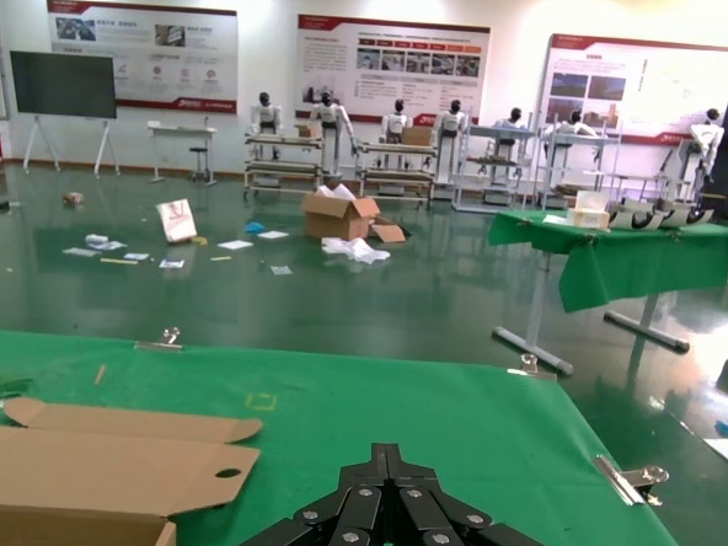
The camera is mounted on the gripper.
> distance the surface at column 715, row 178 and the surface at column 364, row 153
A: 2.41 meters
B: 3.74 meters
B
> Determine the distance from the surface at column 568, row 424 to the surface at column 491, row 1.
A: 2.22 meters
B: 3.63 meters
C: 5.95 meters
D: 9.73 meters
C
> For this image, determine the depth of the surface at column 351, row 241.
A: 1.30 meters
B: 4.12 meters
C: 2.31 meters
B
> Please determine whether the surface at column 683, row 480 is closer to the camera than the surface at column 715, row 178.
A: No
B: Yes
B
